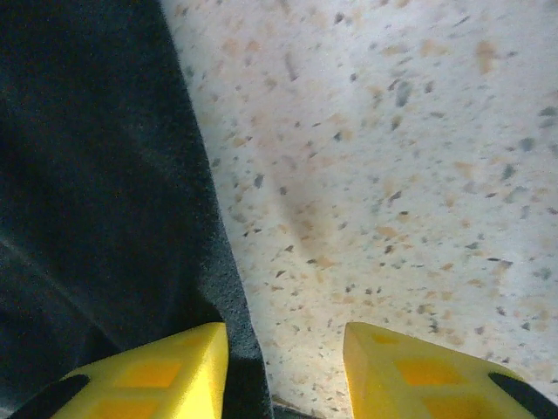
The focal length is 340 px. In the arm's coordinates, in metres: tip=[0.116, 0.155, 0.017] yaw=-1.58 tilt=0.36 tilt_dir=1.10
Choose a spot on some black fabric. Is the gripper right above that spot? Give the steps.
Black fabric: pixel (117, 262)
Spot straight below the gripper: (296, 317)
Offset right in the picture: about -0.056 m
Offset up in the picture: about 0.014 m
Picture right, in the arm's axes = (cos(yaw), sin(yaw)) = (cos(-1.58), sin(-1.58)) = (-0.009, -1.000)
Picture up, in the arm's axes = (-sin(yaw), cos(yaw)) = (1.000, -0.009)
Move = offset right * picture right + offset up * picture up = -0.056 * (-0.009, -1.000) + 0.014 * (1.000, -0.009) = (0.015, 0.056) m
Target = tip + move = (0.116, 0.155) + (0.015, 0.056) = (0.131, 0.211) m
Distance to move = sqrt(0.015^2 + 0.056^2) = 0.058 m
Lined up (within 0.02 m)? 0.058 >= 0.02, so no
